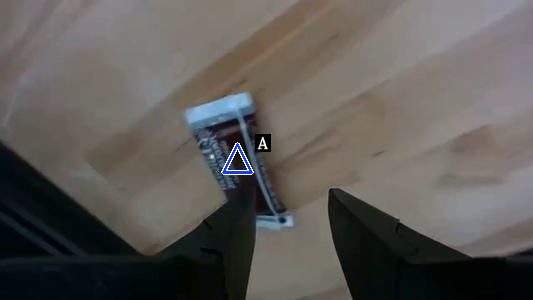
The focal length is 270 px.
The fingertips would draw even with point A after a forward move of 2.5 cm.
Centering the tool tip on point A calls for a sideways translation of 2.5 cm left.
